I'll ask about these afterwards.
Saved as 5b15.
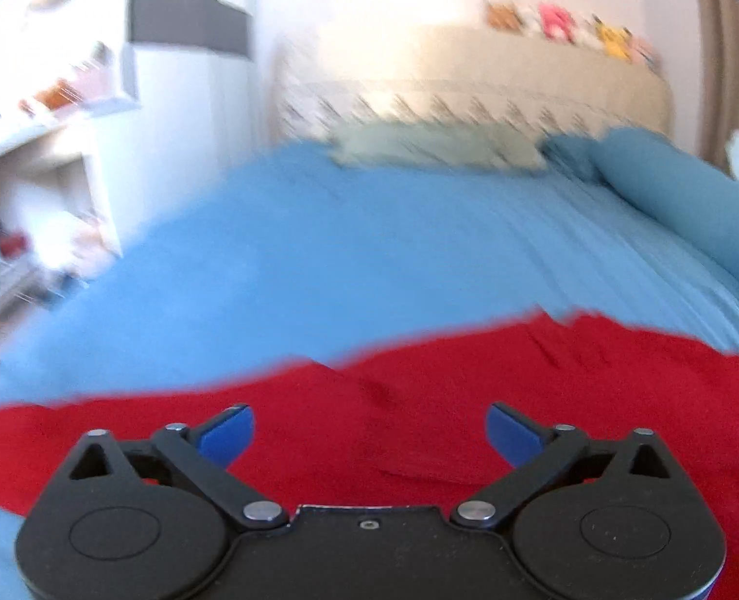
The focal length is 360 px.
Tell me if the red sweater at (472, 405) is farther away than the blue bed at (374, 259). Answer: no
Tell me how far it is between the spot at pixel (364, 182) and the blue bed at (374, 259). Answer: around 16.8in
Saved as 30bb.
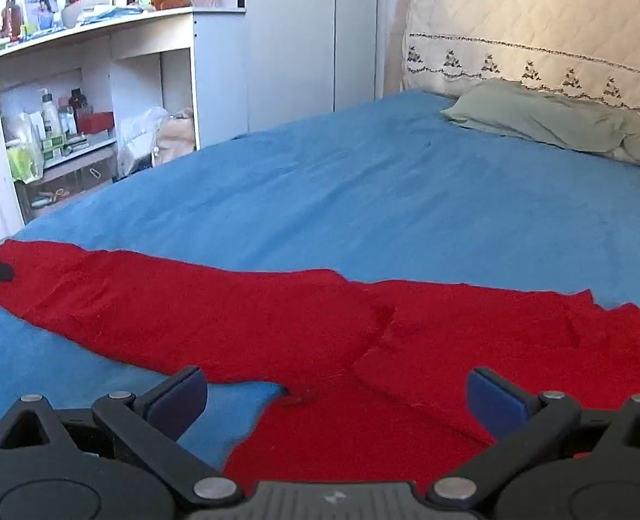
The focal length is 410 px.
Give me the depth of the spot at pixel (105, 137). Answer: around 39.6in
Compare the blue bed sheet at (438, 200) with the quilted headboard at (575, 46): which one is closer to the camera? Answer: the blue bed sheet
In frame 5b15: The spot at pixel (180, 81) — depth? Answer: around 35.0in
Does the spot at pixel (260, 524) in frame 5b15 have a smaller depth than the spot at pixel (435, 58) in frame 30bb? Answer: yes
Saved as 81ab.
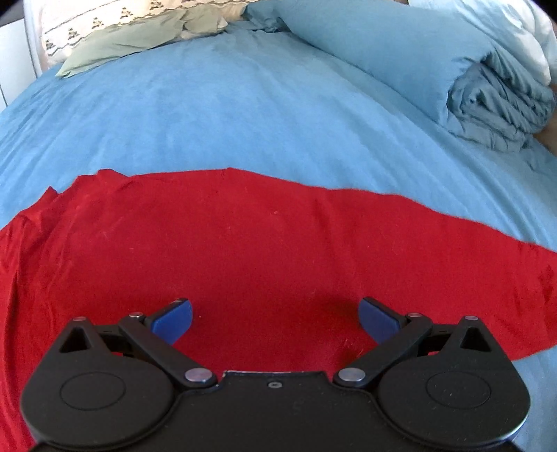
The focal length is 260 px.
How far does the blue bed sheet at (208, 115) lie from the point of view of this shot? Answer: around 11.0in
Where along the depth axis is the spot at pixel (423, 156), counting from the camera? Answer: around 9.3in
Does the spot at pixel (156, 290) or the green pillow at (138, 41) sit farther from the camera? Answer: the green pillow at (138, 41)
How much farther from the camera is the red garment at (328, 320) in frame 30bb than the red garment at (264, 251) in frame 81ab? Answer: 4.7in
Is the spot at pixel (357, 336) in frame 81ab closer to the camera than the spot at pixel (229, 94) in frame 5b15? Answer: yes
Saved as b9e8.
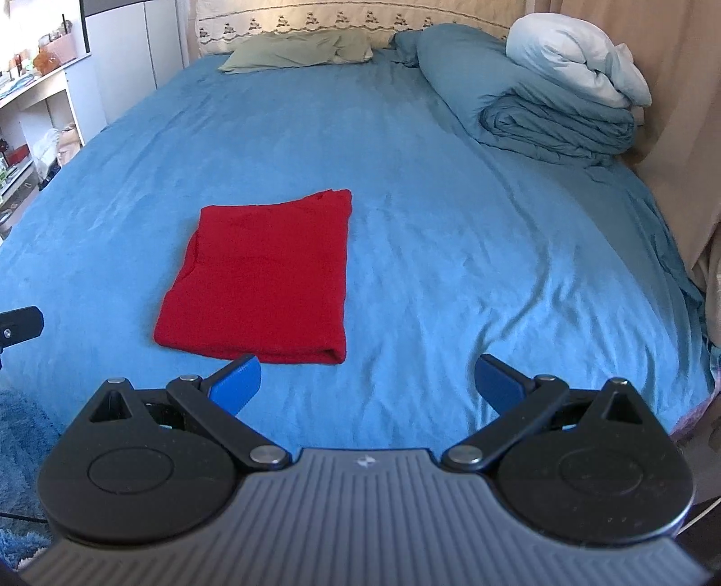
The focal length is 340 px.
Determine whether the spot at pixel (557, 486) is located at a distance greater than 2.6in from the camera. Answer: no
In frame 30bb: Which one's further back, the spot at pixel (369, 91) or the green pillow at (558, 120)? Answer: the spot at pixel (369, 91)
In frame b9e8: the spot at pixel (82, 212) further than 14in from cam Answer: yes
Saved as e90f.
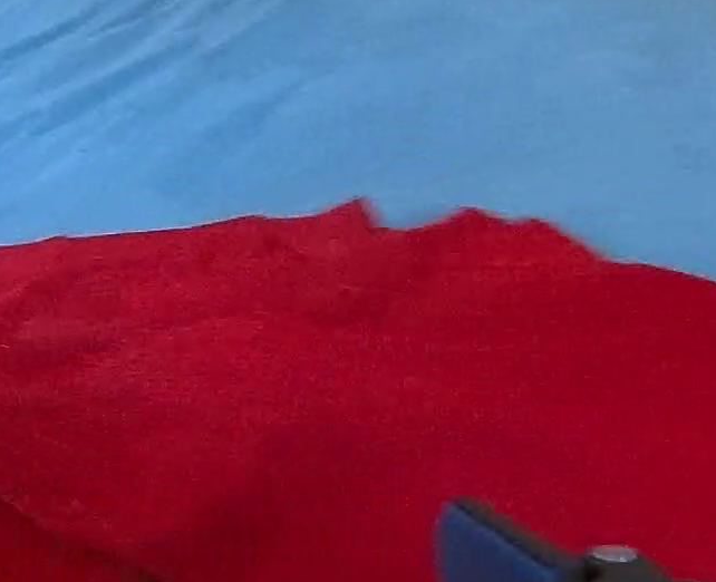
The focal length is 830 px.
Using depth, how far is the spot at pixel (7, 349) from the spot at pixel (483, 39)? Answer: around 15.3in
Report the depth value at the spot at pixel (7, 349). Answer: around 9.8in
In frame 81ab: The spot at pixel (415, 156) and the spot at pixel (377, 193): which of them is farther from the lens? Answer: the spot at pixel (415, 156)
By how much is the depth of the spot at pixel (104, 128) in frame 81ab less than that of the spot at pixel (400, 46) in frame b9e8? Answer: 38.9in
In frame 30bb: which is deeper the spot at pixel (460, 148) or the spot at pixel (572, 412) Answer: the spot at pixel (460, 148)
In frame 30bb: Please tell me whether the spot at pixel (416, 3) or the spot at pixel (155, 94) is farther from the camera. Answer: the spot at pixel (416, 3)
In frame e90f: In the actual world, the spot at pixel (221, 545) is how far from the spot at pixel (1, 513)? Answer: around 2.3in
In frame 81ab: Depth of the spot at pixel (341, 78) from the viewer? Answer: around 13.9in
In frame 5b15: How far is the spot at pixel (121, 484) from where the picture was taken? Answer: around 2.2in
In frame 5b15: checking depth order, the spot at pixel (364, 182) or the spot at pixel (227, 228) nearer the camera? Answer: the spot at pixel (227, 228)
